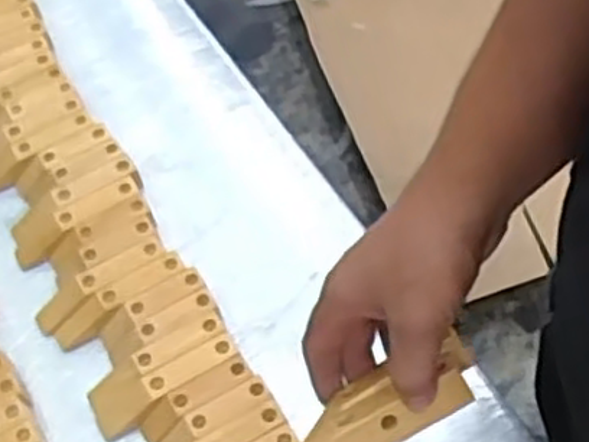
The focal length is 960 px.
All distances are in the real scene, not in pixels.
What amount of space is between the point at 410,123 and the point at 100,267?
969 millimetres

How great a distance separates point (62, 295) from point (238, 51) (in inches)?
47.57

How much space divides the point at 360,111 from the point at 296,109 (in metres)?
0.197

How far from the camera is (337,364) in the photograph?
57.4cm

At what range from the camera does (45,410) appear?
828mm

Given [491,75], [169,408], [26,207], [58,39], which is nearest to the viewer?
[491,75]

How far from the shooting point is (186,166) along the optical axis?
963 mm

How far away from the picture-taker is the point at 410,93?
69.23 inches

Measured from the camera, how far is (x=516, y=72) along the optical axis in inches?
17.75

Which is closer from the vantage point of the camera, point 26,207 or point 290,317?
point 290,317

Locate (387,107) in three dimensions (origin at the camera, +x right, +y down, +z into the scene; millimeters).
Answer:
(170, -204, 1755)

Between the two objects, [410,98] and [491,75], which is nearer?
[491,75]

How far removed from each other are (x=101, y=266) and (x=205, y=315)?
0.370 ft

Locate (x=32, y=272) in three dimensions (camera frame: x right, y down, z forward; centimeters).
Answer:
(-24.0, 4.8, 90.0)

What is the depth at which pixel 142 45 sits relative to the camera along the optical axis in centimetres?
108.6

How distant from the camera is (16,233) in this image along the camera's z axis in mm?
931

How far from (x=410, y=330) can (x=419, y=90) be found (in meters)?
1.311

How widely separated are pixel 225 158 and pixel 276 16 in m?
1.132

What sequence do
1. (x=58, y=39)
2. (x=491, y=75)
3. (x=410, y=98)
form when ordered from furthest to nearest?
(x=410, y=98), (x=58, y=39), (x=491, y=75)

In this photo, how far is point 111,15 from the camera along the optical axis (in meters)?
1.110

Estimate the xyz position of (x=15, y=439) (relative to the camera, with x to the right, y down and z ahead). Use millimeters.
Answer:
(-224, 177, 780)

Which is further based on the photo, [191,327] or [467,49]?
[467,49]

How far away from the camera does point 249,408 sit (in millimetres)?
763
